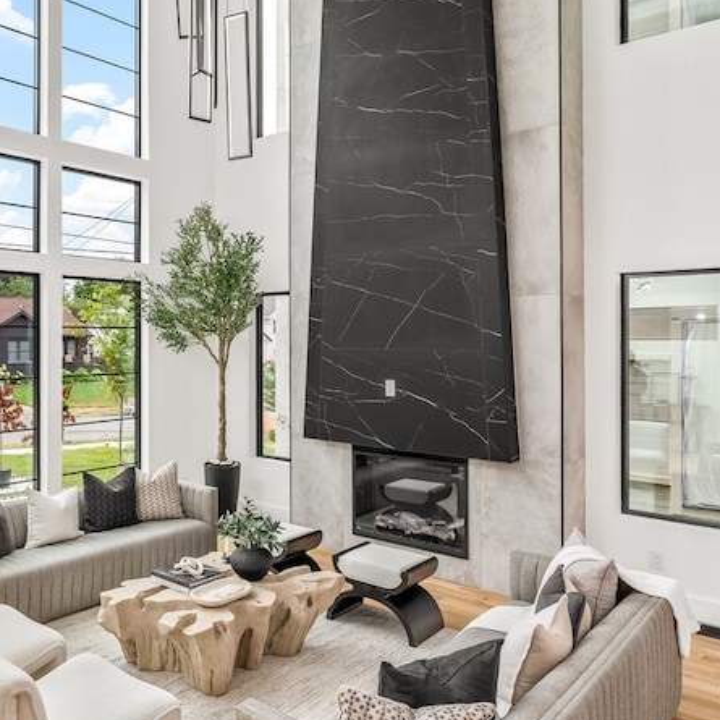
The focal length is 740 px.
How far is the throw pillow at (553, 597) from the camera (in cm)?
275.6
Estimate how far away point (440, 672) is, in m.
2.215
